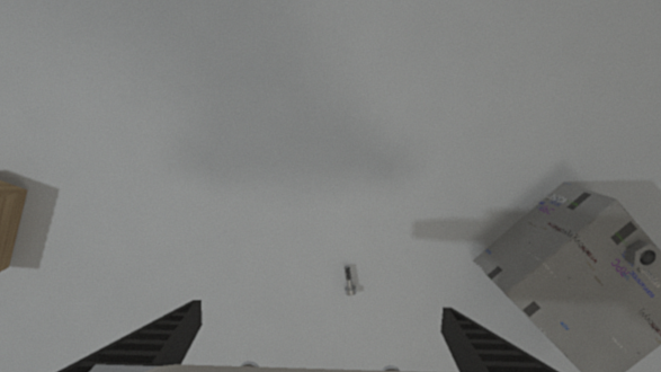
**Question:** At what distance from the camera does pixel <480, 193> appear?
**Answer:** 25.0 centimeters

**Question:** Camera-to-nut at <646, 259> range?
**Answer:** 20.9 centimeters

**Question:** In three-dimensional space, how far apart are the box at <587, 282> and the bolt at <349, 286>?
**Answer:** 13.2 centimeters

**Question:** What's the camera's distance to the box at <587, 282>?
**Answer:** 21.4 centimeters

